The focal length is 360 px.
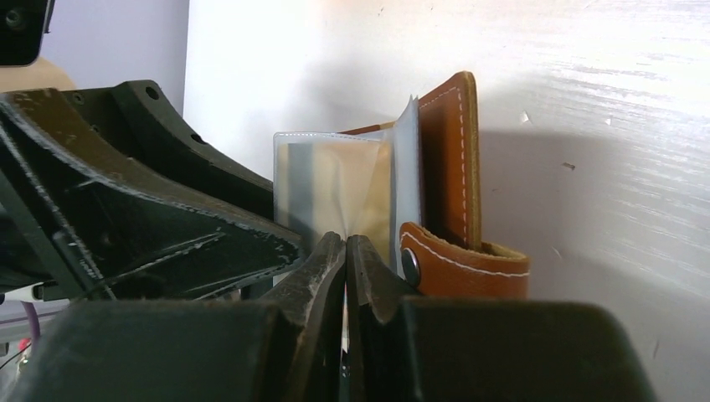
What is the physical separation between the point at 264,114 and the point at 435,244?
0.247 meters

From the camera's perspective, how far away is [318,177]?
159 millimetres

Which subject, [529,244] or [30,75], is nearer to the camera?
[529,244]

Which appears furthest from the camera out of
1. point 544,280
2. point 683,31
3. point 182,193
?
point 182,193

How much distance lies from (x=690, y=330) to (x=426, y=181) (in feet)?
0.272

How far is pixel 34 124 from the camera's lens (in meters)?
0.126

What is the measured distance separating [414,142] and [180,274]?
0.114 metres

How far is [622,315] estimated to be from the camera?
0.106 metres

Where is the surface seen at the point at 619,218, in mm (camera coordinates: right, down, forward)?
(80, 6, 107)

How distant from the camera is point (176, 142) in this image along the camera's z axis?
0.578ft

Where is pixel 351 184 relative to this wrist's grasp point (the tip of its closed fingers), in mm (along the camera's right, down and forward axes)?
(2, -24, 3)

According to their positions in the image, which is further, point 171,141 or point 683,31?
point 171,141

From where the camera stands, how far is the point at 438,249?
0.107 metres

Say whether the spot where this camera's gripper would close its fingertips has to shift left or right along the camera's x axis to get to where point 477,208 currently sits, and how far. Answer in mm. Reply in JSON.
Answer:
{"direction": "right", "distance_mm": 39}

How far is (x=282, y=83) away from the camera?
0.288 meters

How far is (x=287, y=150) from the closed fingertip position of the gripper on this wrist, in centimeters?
5.2

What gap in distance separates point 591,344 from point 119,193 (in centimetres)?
16.3

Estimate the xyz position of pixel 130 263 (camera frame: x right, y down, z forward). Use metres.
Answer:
(-0.095, 0.027, 0.154)

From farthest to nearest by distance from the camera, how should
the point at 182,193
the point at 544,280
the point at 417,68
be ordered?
the point at 417,68 > the point at 182,193 > the point at 544,280

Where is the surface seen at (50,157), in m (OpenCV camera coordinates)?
(-0.112, -0.016, 0.133)

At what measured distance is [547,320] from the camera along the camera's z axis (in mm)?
32

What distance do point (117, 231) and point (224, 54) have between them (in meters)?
0.314

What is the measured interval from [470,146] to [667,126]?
52mm

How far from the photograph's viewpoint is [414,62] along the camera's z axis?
172 mm

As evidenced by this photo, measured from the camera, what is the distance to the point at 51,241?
0.142 m

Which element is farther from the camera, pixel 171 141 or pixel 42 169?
pixel 171 141

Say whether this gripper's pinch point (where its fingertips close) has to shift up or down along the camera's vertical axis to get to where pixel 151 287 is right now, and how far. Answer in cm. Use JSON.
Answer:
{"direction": "down", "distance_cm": 2.0}
